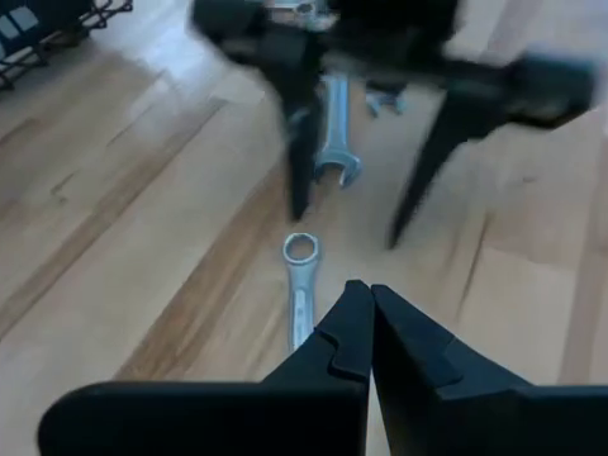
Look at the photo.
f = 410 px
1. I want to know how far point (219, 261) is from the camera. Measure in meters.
about 0.223 m
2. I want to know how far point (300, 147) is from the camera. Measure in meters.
about 0.196 m
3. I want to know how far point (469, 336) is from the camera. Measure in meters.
about 0.177 m
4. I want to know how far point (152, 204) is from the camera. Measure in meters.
about 0.256 m
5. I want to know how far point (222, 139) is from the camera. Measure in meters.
about 0.283 m
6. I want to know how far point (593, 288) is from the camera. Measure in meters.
about 0.180 m
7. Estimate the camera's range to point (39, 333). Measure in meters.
about 0.214 m
